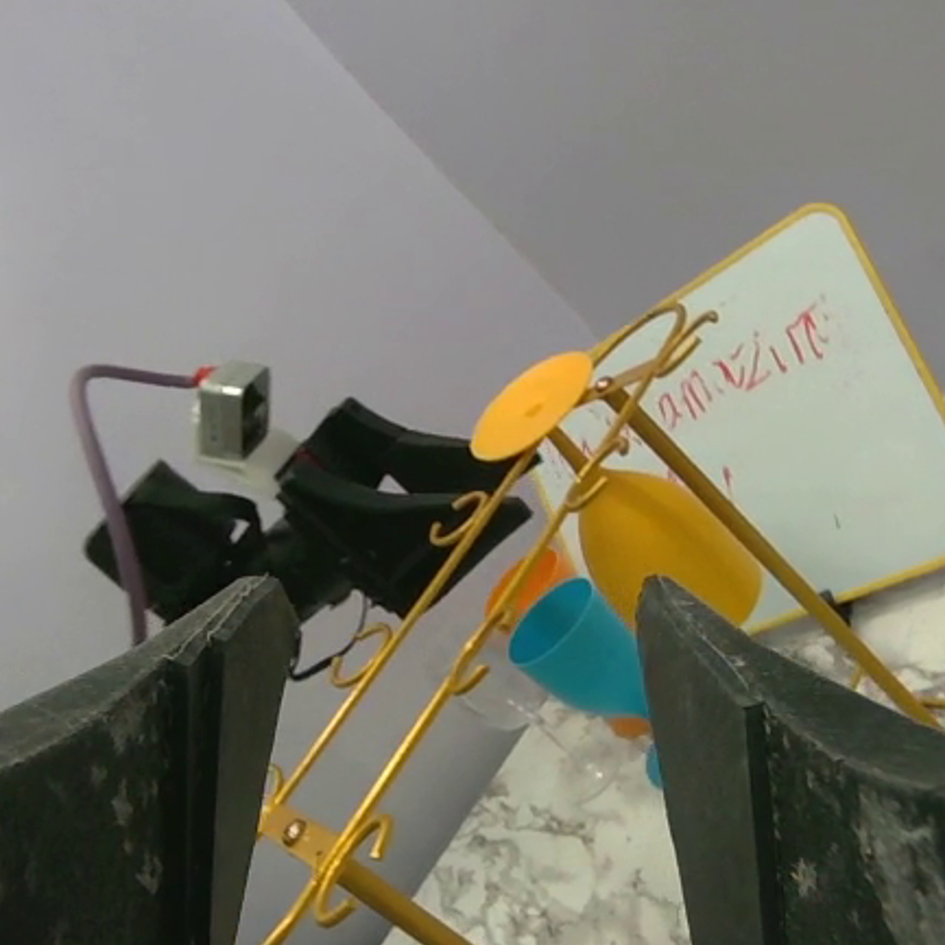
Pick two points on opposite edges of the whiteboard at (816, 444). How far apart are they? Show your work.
Physical size ≈ 27.7 cm
Opposite edges: (720, 265), (892, 584)
Size in the image = sqrt((892 - 720)^2 + (584 - 265)^2) = 362 px
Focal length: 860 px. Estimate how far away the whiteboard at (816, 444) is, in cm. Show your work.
Distance from the camera = focal length * physical size / size in the image = 860 * 27.7 / 362 = 65.8 cm
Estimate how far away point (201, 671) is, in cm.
10.6
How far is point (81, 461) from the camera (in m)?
0.75
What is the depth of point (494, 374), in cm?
94.9
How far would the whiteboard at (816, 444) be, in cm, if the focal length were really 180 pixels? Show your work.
Distance from the camera = focal length * physical size / size in the image = 180 * 27.7 / 362 = 13.8 cm
